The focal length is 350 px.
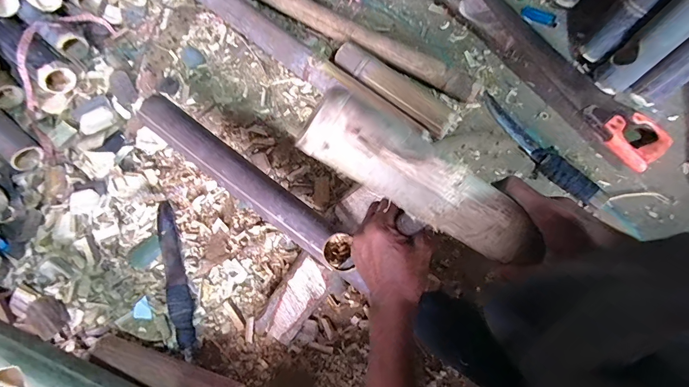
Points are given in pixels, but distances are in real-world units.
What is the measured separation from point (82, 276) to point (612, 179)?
981mm

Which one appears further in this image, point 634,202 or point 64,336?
point 634,202

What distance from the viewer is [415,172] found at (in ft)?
0.996

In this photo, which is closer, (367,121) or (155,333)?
(367,121)

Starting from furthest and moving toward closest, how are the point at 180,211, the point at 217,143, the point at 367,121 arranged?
the point at 180,211, the point at 217,143, the point at 367,121

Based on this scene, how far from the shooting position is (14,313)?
60.3 centimetres

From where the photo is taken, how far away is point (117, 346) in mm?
550

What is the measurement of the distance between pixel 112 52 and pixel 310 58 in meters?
0.410

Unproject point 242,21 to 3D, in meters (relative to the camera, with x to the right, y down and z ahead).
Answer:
(-0.201, -0.339, 0.699)

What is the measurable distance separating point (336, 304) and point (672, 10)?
72.3 centimetres

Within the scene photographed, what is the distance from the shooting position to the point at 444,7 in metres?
0.755

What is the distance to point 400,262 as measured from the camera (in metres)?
0.380

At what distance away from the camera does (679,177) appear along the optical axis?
0.659m

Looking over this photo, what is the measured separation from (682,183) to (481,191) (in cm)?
59.8

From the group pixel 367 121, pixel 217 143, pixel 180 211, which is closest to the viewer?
pixel 367 121

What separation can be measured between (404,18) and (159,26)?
527 millimetres

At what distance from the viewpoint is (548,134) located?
67.7cm

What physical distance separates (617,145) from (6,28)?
1167 mm

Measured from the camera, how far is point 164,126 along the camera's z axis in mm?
578

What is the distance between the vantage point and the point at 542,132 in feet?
2.219

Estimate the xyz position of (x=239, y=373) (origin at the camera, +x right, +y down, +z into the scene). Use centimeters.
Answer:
(-17.3, 29.6, 58.0)

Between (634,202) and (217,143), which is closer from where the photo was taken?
(217,143)

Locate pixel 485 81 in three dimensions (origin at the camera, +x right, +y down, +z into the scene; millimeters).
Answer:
(284, -226, 715)
